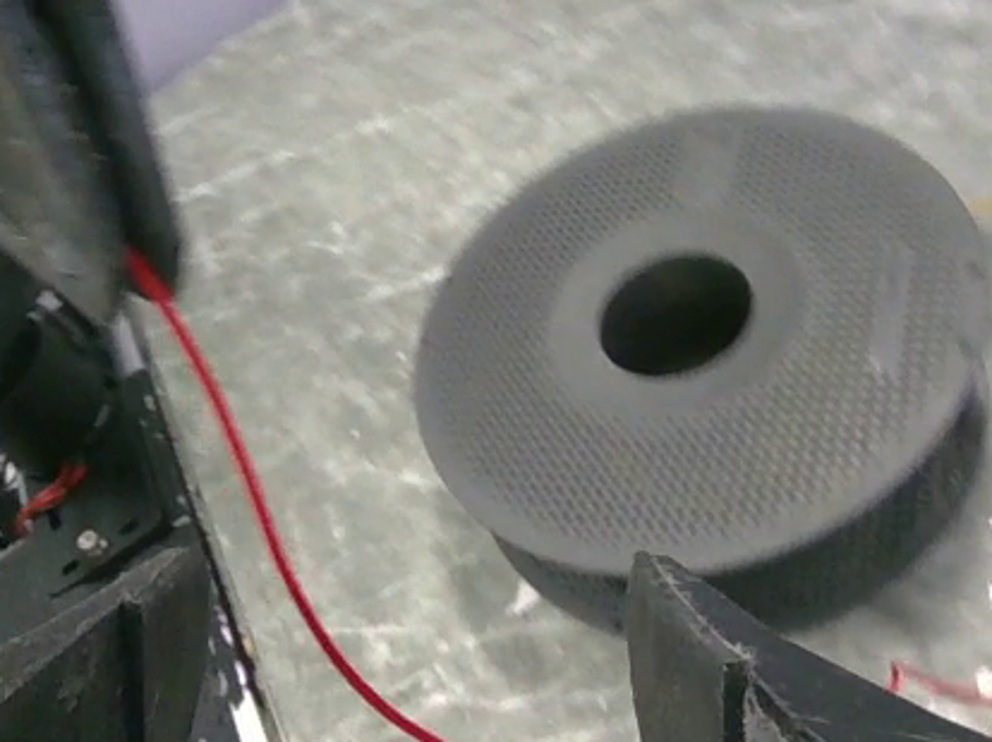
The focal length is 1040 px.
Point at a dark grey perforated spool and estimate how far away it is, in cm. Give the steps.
Pixel: (739, 209)
Edge pixels: (417, 370), (978, 363)
Span in pixels = sqrt((978 - 417)**2 + (370 - 363)**2) = 561 px
True span ~ 19.1 cm
Distance from the camera = focal length * true span / span in pixels = 1040 * 19.1 / 561 = 35.4 cm
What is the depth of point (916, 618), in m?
0.343
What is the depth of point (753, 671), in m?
0.096
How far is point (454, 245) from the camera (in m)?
0.524
